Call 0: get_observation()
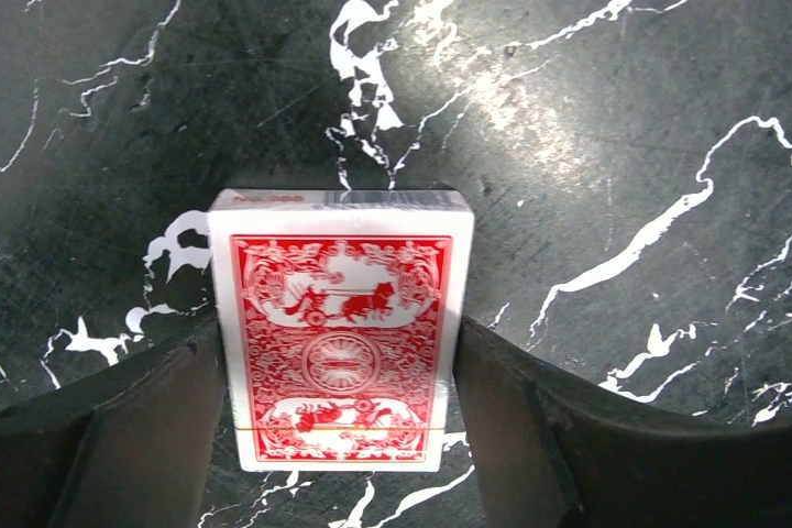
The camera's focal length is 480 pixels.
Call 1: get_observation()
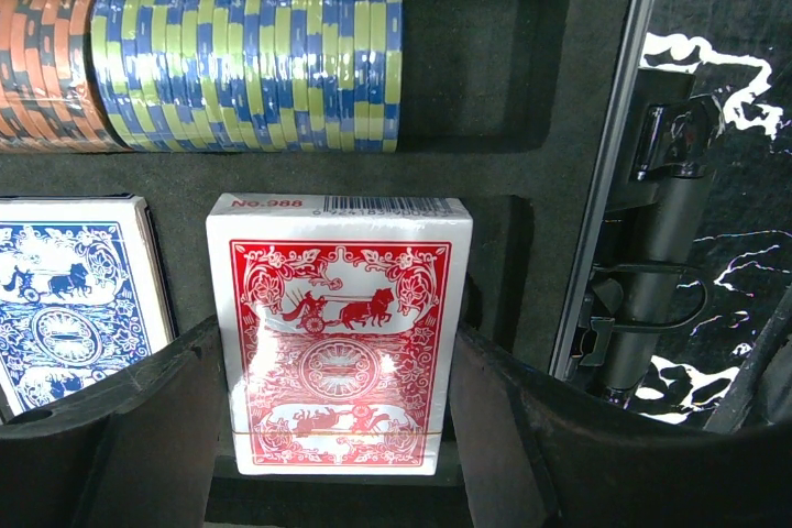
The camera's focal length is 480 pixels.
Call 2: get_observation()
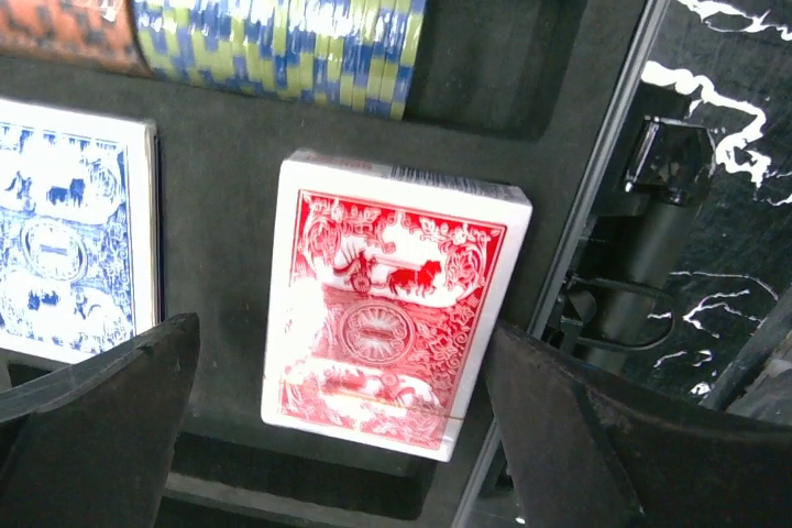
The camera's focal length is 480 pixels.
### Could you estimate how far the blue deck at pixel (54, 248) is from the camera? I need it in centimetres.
around 15.2 cm

